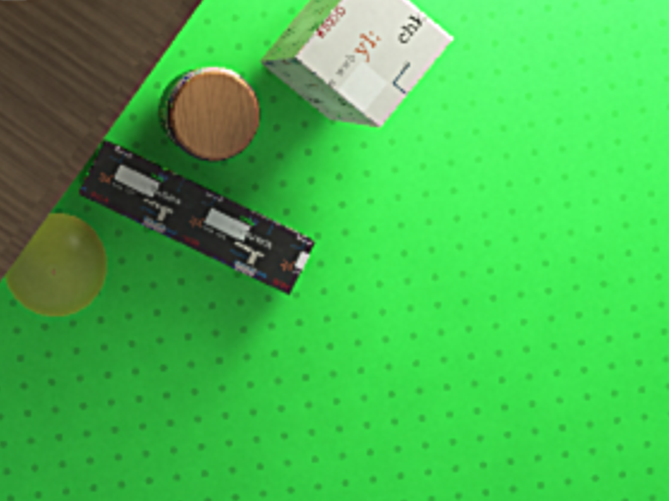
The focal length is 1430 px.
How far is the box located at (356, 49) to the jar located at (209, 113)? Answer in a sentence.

distance from the box located at (356, 49) to the jar located at (209, 113) is roughly 115 mm

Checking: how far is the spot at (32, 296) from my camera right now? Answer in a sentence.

The spot at (32, 296) has a depth from the camera of 1068 mm.

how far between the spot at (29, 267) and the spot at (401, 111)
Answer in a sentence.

In the real scene, the spot at (29, 267) and the spot at (401, 111) are separated by 327 mm, point to point.

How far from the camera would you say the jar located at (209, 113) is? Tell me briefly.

The depth of the jar located at (209, 113) is 991 mm.

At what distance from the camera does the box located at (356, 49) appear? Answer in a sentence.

Relative to the camera, the box located at (356, 49) sits at a depth of 950 mm.

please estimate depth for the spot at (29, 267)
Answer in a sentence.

The camera is separated from the spot at (29, 267) by 1061 mm.

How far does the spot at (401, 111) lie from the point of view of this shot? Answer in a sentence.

The estimated depth of the spot at (401, 111) from the camera is 1167 mm.

